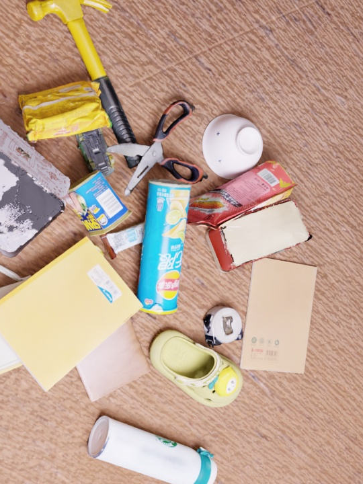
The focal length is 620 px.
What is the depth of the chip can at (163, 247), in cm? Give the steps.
Edge pixels: (169, 180), (155, 314)
True size parallel to the image plane ≈ 21.8 cm
Apparent size = √((169 − 155)² + (314 − 180)²) = 135 px
Depth = focal length × true size / apparent size = 620 × 21.8 / 135 = 100.1 cm
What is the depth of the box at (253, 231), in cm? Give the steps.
Edge pixels: (213, 251), (301, 217)
True size parallel to the image plane ≈ 16.7 cm
Apparent size = √((301 − 213)² + (251 − 217)²) = 94 px
Depth = focal length × true size / apparent size = 620 × 16.7 / 94 = 110.1 cm
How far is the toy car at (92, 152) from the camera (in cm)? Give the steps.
Edge pixels: (87, 131), (106, 176)
True size parallel to the image plane ≈ 7.8 cm
Apparent size = √((106 − 87)² + (176 − 131)²) = 49 px
Depth = focal length × true size / apparent size = 620 × 7.8 / 49 = 98.7 cm
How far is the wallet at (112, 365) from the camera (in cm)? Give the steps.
Edge pixels: (80, 377), (140, 345)
True size parallel to the image plane ≈ 11.1 cm
Apparent size = √((140 − 80)² + (377 − 345)²) = 68 px
Depth = focal length × true size / apparent size = 620 × 11.1 / 68 = 101.2 cm
